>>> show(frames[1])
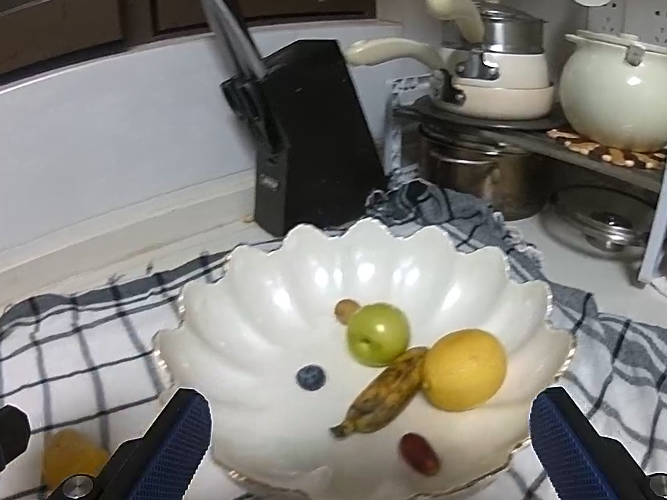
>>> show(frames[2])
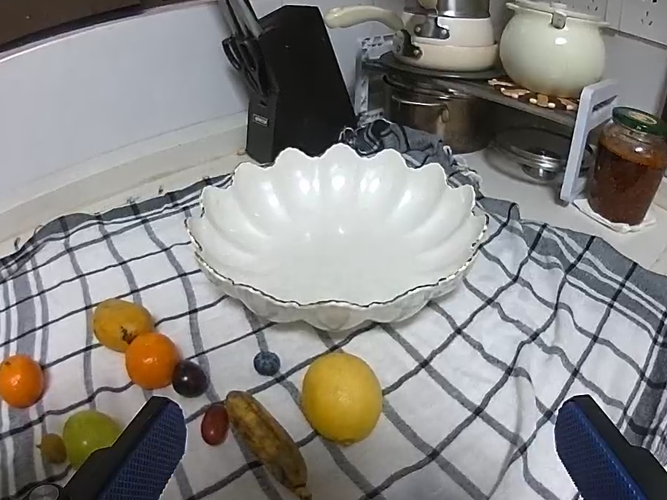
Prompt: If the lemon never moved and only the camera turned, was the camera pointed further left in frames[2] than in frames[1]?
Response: no

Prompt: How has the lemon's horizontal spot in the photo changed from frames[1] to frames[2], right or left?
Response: left

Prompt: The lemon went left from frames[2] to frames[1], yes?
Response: no

